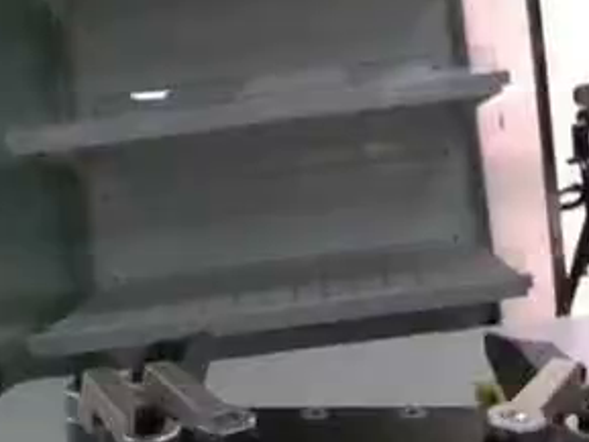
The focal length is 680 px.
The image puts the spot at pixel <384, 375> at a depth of 0.65 metres.
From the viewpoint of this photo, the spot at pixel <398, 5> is 1.51 metres away.
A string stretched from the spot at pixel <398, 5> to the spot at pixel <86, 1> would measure 0.71 metres.
